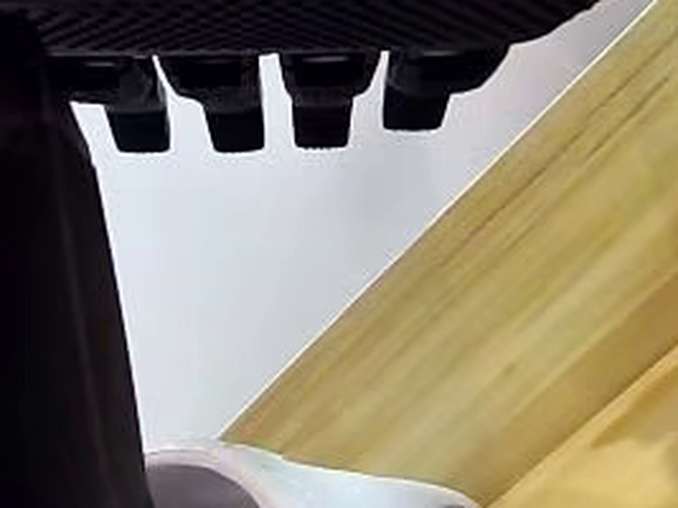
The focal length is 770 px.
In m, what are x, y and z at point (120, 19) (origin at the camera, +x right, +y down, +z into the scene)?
(-0.018, -0.020, 0.061)

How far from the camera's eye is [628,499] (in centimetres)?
13.9

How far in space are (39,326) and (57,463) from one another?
0.011 m

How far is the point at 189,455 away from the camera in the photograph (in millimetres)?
116

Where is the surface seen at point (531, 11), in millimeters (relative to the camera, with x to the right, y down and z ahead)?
(17, -21, 69)

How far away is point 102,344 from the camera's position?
0.063m

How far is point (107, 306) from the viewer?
64 mm

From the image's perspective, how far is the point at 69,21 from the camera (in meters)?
0.059

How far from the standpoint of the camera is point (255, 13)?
0.065 m

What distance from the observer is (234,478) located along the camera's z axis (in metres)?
0.114

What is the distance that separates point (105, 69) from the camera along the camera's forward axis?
0.271 ft

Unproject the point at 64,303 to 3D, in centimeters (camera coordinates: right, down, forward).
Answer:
(-2.1, 0.4, 5.7)

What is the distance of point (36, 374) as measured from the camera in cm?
5.5
